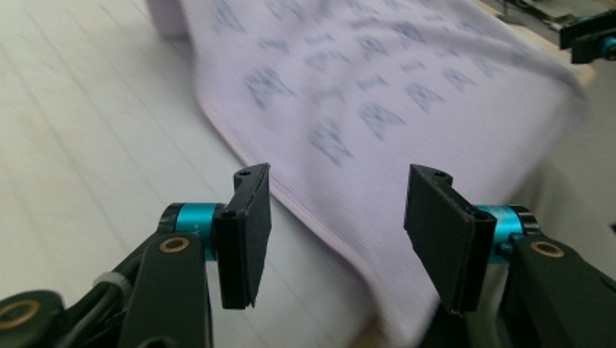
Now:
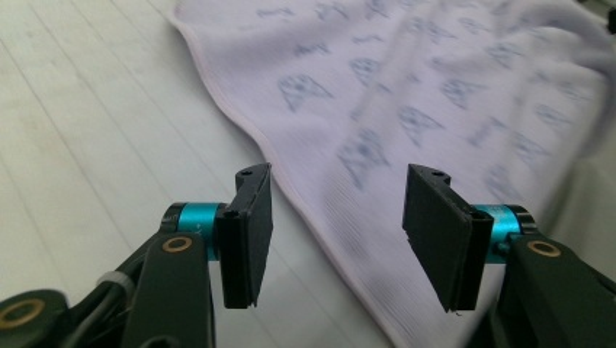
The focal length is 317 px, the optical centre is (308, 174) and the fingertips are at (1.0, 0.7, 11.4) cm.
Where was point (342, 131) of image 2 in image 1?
[308, 126]
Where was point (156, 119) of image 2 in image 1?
[143, 119]
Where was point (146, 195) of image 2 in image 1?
[132, 187]
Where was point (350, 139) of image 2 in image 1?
[317, 135]
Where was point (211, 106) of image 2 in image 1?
[195, 109]
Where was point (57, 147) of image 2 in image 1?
[50, 142]
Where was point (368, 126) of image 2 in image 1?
[332, 121]
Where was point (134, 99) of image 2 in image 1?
[124, 100]
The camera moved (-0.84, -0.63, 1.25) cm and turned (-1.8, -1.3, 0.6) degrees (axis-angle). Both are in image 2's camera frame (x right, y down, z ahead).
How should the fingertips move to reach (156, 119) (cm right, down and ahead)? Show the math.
Same point in image 1: (143, 119)
Lens distortion: small
Without the rotation = (143, 119) rotated by (1.8, 1.3, -0.6) degrees = (150, 111)
Disparity in y = 111 - 119 = -8 px, too small to triangulate
Estimated depth ≈ 14.5 cm
Right of the camera = (x - centre x) · depth / focal length = (156 - 308) · 14.5 / 317 = -7.0 cm
Down from the camera = (y - centre y) · depth / focal length = (119 - 174) · 14.5 / 317 = -2.5 cm
From the fingertips = (right, down, depth) - fingertips = (-7.0, -2.5, 14.5) - (1.0, 0.7, 11.4) = (-8.0, -3.2, 3.1) cm
Between the fingers? no
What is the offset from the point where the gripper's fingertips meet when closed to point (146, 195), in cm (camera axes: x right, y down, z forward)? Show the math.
Same point in image 1: (132, 187)
Lens distortion: small
Without the rotation = (132, 187) rotated by (1.8, 1.3, -0.6) degrees = (142, 179)
Disparity in y = 179 - 195 = -16 px
Pixels from centre = 179 - 174 = 5 px
Depth = (focal length · move down - pixels from centre · move ahead) / disparity = (317 · (-0.63) - 5 · 1.25) / (-16) = (-199.71 - 6.25) / (-16) = -205.96 / (-16) = 12.9 cm
Right of the camera = (x - centre x) · depth / focal length = (146 - 308) · 12.9 / 317 = -6.6 cm
Down from the camera = (y - centre y) · depth / focal length = (195 - 174) · 12.9 / 317 = 0.9 cm
From the fingertips = (right, down, depth) - fingertips = (-6.6, 0.9, 12.9) - (1.0, 0.7, 11.4) = (-7.6, 0.2, 1.5) cm
Between the fingers? no
